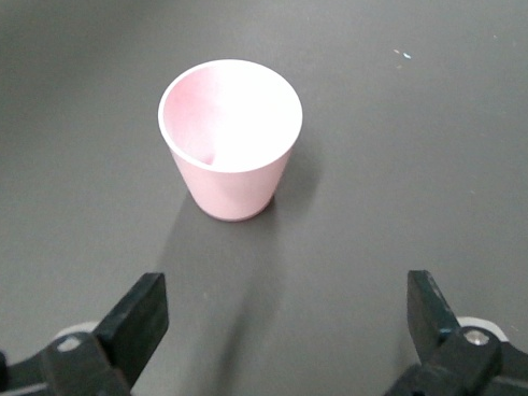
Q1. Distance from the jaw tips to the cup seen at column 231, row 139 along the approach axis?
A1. 12.7 cm.

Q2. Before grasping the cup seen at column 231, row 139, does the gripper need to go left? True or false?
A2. True.

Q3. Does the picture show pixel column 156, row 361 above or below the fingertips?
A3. Below.

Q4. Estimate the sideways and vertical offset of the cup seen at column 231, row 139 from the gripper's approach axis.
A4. Left: 4.7 cm, then up: 5.3 cm.

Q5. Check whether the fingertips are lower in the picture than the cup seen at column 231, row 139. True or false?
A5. True.

